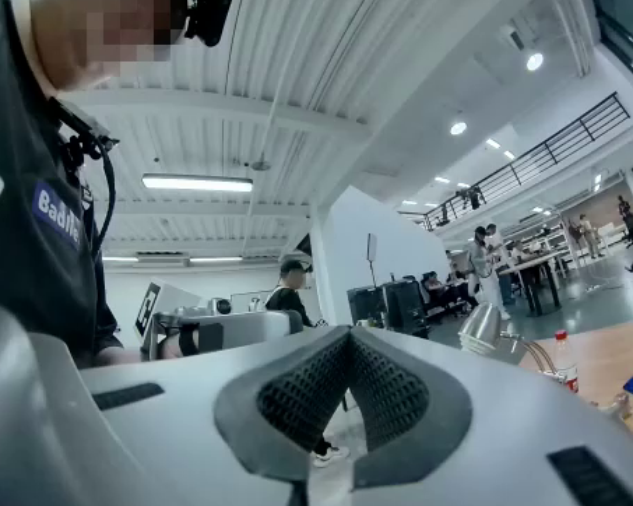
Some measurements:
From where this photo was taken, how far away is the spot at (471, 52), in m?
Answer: I'd estimate 0.86 m.
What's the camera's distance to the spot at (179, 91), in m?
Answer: I'd estimate 1.31 m.
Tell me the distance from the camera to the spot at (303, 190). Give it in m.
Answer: 3.17 m.
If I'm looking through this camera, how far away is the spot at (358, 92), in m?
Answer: I'd estimate 1.54 m.
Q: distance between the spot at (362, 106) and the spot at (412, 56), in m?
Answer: Approximately 0.67 m.
